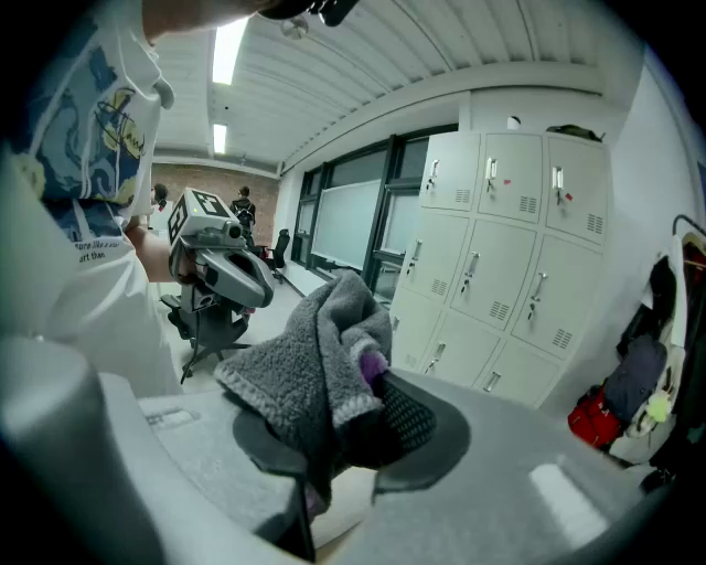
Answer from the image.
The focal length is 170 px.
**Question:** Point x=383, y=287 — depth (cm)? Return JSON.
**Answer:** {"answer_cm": 210}

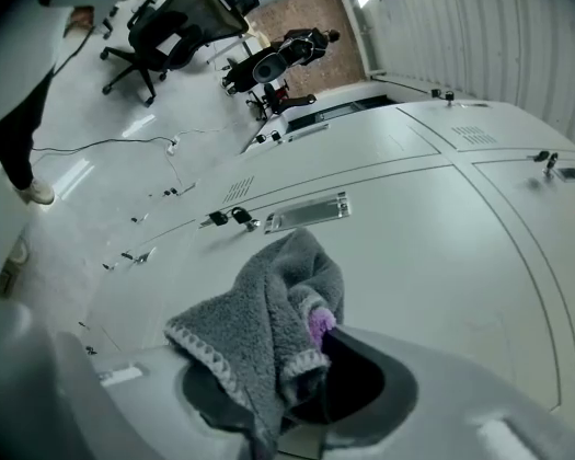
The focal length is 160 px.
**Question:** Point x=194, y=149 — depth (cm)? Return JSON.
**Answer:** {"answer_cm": 146}

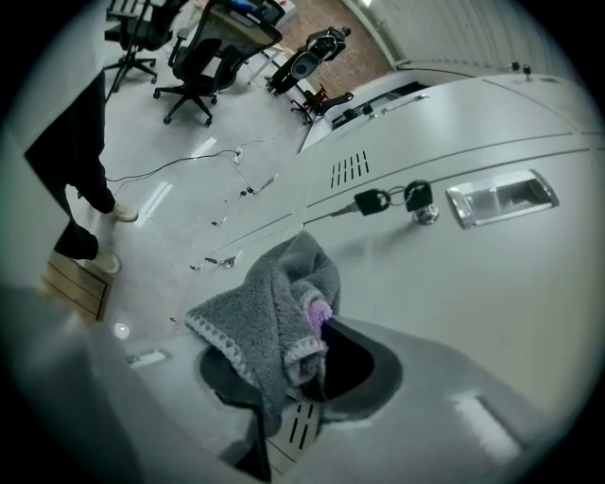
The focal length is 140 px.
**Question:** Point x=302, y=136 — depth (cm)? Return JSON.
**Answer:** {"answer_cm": 231}

